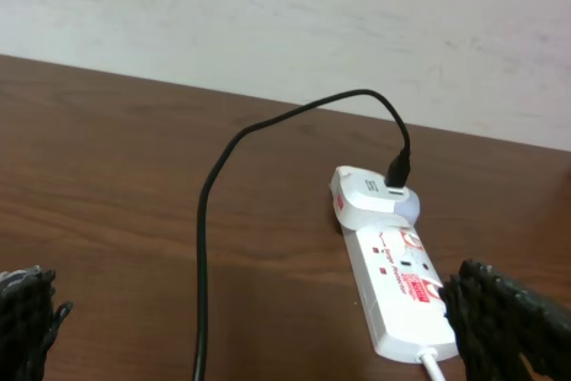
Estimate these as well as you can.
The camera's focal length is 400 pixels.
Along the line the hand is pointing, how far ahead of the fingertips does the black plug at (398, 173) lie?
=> 23.5cm
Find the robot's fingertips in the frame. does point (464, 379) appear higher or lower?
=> lower
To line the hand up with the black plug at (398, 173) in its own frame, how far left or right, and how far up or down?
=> 13.2cm right and 8.4cm down
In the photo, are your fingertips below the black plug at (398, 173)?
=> yes
